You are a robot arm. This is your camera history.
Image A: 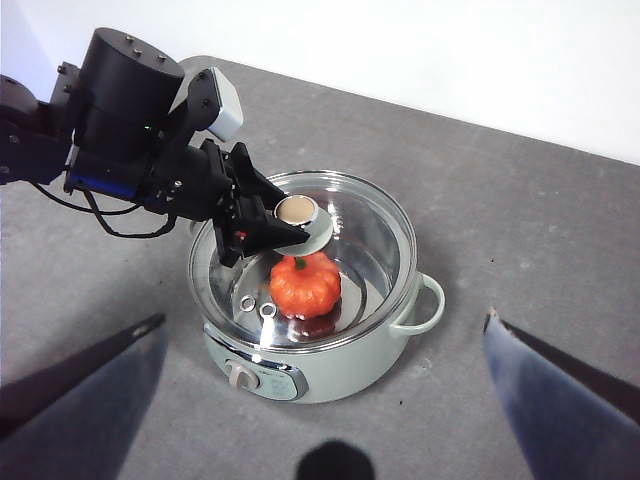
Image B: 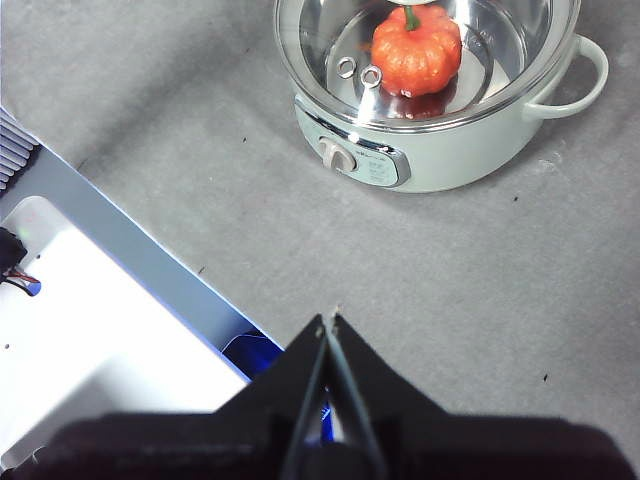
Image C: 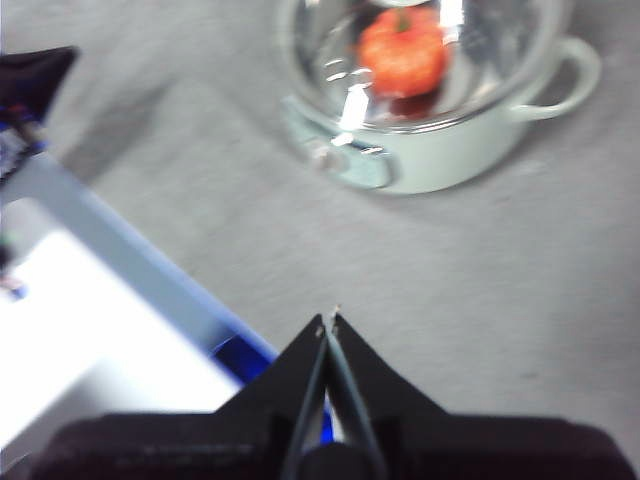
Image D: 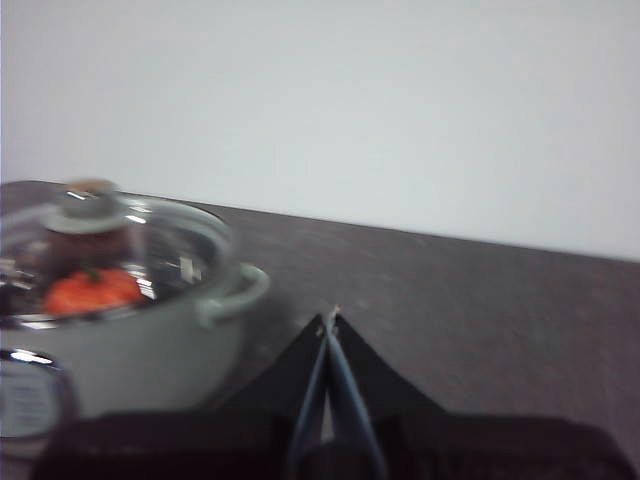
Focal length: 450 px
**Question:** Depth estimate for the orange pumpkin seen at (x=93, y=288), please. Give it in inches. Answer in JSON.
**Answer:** {"estimate_in": 15.6}

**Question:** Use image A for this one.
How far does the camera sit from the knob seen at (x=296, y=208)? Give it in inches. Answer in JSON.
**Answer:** {"estimate_in": 17.3}

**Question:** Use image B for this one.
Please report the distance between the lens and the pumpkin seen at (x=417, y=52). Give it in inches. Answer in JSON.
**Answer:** {"estimate_in": 15.4}

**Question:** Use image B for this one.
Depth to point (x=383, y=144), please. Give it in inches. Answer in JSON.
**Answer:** {"estimate_in": 14.0}

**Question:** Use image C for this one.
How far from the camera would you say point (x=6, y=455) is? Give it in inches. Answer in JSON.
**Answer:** {"estimate_in": 17.8}

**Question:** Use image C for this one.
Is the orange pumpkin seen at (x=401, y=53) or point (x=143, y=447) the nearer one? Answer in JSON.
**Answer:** {"estimate": "point (x=143, y=447)"}

